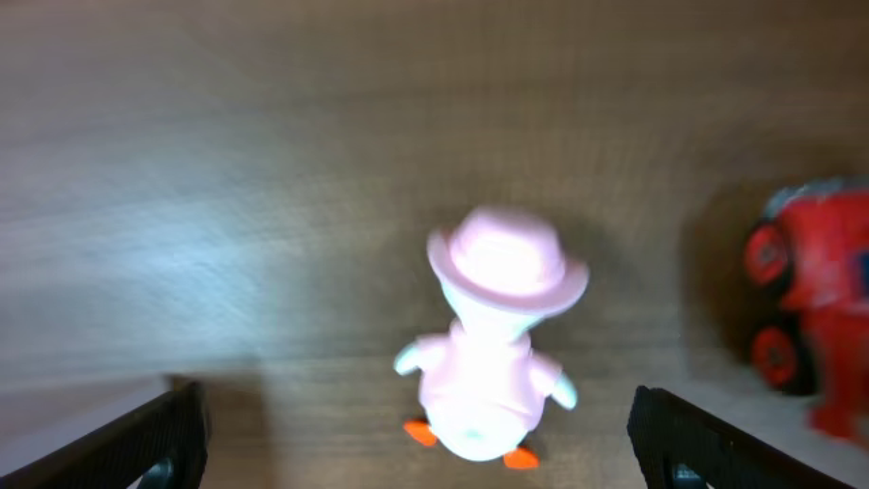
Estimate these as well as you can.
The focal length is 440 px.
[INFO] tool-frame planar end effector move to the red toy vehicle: 14cm right, 0cm up
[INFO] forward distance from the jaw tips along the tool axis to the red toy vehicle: 8cm
